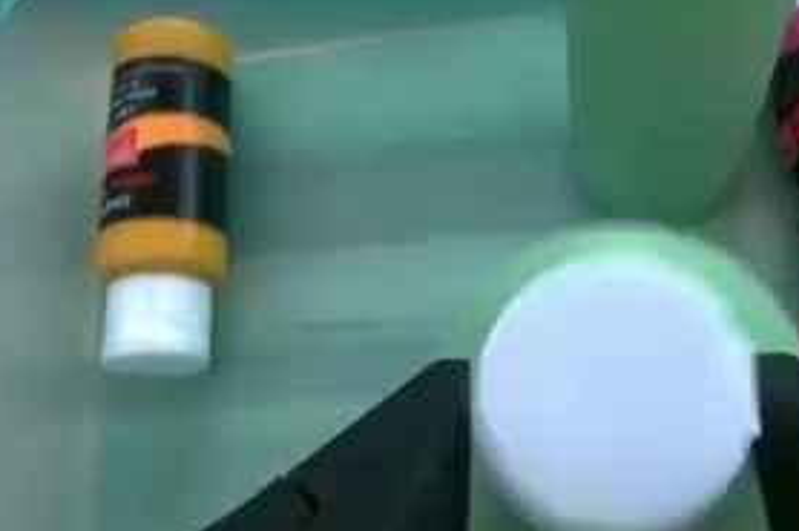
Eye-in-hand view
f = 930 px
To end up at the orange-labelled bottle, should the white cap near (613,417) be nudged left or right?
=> left
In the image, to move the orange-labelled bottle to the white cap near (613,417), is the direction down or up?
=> down
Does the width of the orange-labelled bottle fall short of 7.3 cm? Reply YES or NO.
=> YES
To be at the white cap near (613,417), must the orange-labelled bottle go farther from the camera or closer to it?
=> closer
